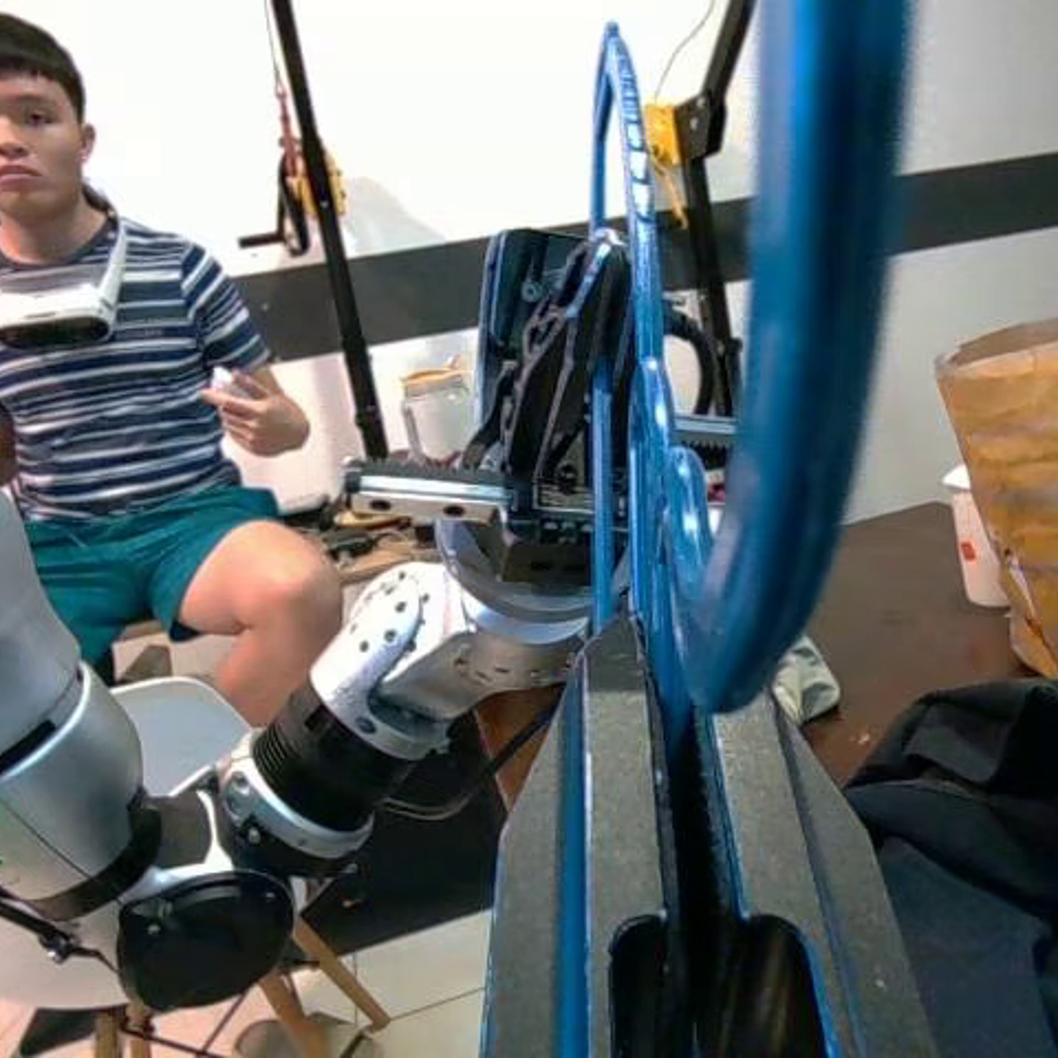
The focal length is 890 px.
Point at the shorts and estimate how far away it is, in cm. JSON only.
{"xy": [111, 571], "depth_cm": 110.8}
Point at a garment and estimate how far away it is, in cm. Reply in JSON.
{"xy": [115, 430], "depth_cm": 109.7}
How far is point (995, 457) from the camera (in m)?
0.562
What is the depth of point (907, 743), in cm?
42.9
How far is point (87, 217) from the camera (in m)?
1.052
